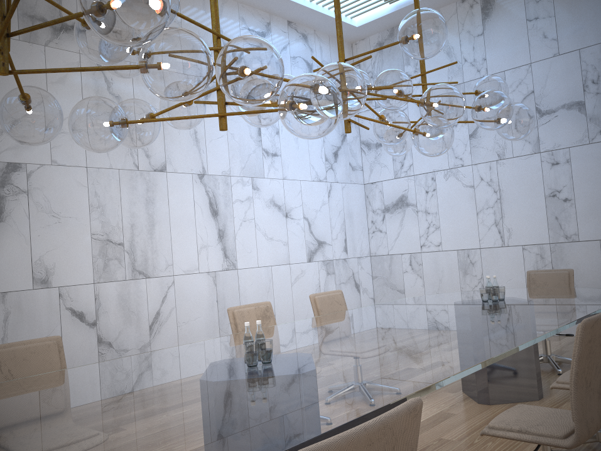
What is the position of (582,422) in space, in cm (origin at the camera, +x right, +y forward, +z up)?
(125, 246, -87)

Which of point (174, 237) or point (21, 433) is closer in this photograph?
point (21, 433)

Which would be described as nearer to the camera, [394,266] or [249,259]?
[249,259]

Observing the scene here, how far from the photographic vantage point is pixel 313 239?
8.56 metres

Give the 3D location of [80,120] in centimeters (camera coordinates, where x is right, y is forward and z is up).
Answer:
(-106, 268, 50)

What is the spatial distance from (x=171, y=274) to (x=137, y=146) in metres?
3.71

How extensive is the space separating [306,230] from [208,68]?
6378 mm

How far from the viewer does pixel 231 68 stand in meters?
2.18

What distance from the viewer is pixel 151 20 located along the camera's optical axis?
174 cm

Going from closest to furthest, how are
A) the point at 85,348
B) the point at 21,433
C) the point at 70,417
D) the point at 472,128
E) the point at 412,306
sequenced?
the point at 21,433 → the point at 70,417 → the point at 412,306 → the point at 85,348 → the point at 472,128

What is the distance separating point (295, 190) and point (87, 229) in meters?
3.32

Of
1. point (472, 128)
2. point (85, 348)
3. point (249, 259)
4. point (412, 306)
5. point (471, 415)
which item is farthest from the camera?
point (472, 128)

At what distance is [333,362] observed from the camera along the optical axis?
9.05ft

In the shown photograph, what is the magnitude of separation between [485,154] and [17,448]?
7531mm

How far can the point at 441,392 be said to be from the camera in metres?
5.14

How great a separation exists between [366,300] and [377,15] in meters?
4.63

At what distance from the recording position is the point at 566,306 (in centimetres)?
410

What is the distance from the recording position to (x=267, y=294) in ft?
25.4

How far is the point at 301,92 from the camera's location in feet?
7.53

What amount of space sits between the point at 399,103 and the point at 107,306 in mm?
3924

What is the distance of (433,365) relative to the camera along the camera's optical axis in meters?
2.50

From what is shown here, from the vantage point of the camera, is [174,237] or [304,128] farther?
[174,237]

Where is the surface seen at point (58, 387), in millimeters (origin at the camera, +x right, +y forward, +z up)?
(-1162, 2682, -780)
